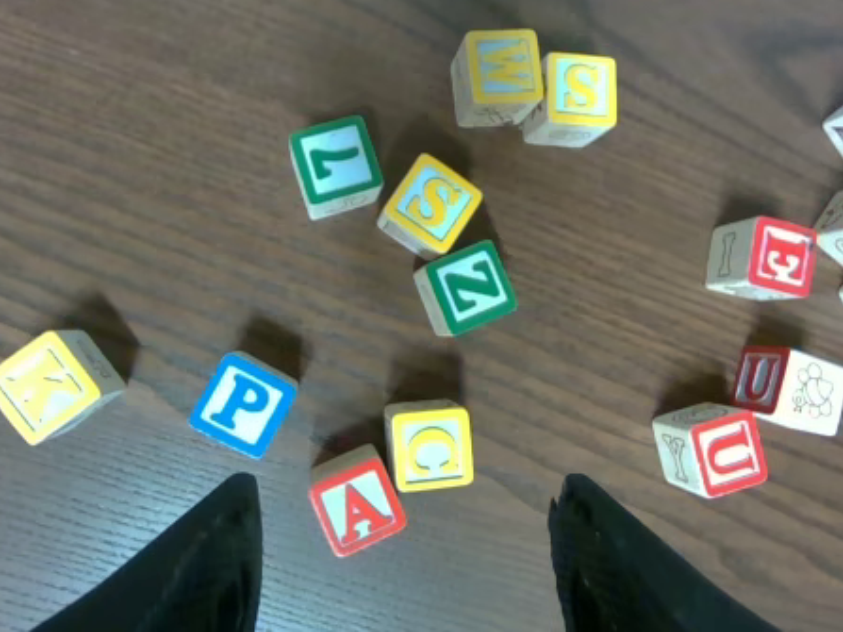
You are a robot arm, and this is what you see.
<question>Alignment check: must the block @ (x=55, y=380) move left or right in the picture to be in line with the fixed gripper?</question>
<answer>right</answer>
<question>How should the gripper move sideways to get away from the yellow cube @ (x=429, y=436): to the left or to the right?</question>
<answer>left</answer>
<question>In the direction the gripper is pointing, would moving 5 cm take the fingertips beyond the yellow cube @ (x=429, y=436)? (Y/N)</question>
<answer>N</answer>
